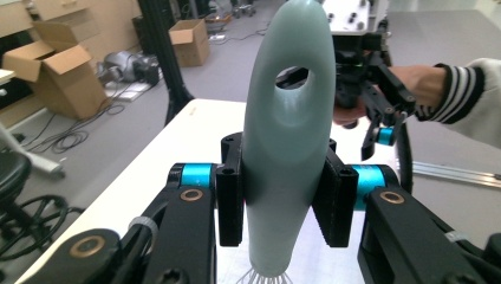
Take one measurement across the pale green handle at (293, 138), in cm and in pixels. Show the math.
Real size ~ 2.7 cm
Opposite edges: (244, 131), (326, 143)
Size in pixels = sqrt((326 - 244)**2 + (143 - 131)**2) = 83 px
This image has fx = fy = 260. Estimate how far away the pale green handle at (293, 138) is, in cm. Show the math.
Depth = focal length * real size / size in pixels = 260 * 2.7 / 83 = 8.5 cm
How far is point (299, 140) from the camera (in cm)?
8.0
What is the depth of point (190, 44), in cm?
247.6
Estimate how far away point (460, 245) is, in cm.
6.3
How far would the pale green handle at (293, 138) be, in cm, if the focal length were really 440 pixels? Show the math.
Depth = focal length * real size / size in pixels = 440 * 2.7 / 83 = 14.3 cm
